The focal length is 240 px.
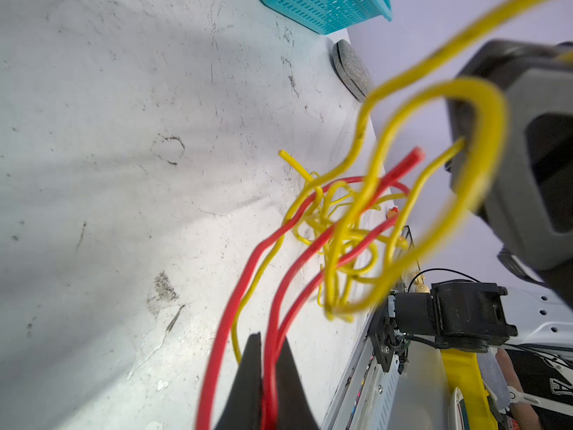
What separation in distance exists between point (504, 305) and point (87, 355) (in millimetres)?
453

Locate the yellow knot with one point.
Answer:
(347, 230)

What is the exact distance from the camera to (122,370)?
0.12 m

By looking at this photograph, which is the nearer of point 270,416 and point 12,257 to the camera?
point 270,416

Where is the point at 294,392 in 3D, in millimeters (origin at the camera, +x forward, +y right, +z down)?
(66, 2, 45)

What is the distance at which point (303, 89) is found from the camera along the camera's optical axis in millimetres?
333

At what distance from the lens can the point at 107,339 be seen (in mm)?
114

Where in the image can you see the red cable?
[227, 316]

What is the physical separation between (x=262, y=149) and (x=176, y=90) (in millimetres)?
93

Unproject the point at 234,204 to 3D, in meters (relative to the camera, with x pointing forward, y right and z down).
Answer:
(0.197, -0.044, -0.008)

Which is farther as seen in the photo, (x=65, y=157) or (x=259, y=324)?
(x=259, y=324)

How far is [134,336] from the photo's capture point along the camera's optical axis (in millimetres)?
123

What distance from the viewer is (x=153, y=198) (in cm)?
14.4

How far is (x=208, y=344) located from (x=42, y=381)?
0.08 metres

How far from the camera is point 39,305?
0.316ft

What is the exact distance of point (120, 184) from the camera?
130 millimetres

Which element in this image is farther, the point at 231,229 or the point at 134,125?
the point at 231,229

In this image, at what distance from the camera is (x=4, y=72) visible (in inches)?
3.87

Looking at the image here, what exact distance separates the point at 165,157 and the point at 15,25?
8.5cm
